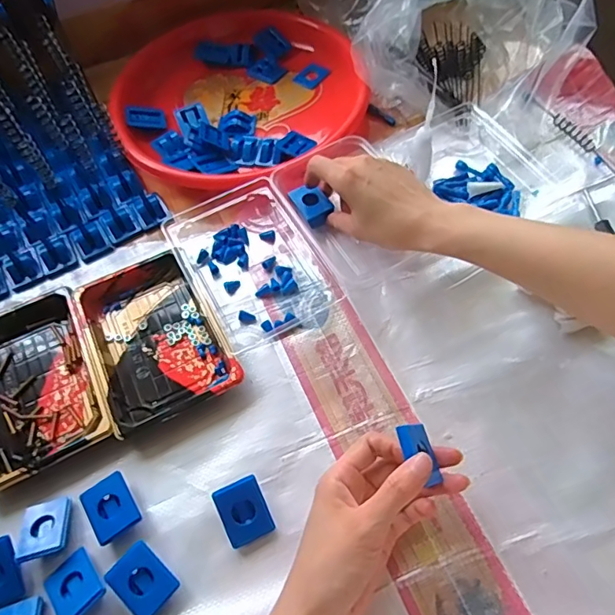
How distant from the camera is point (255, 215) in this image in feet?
1.759

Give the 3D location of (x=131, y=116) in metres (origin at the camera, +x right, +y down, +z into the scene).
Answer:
(-0.209, -0.228, 0.598)

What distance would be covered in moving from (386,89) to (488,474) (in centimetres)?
43.7

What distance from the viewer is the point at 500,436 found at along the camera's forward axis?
40.0 centimetres

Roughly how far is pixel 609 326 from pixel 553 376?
0.074 metres

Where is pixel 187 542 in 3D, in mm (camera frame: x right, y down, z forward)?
(-90, 177, 378)

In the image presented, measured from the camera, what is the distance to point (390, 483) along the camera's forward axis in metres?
0.313

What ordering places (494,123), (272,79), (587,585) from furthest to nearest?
(272,79)
(494,123)
(587,585)

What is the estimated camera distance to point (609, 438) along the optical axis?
1.294ft

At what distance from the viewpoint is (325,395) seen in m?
0.427

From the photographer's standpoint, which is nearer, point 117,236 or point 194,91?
point 117,236

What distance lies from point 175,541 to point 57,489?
0.354 ft

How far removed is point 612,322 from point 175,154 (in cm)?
47.2

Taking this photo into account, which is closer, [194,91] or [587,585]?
[587,585]

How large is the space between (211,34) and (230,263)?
13.33 inches

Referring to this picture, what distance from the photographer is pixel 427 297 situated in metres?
0.469

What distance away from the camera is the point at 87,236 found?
52.6 cm

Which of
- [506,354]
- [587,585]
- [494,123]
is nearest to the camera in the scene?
[587,585]

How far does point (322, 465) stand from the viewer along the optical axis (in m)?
0.400

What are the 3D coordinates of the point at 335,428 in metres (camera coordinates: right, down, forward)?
(0.023, 0.099, 0.413)

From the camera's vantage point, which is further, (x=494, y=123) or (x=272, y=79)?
(x=272, y=79)

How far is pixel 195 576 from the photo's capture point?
368 millimetres

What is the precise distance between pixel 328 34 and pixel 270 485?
0.536m
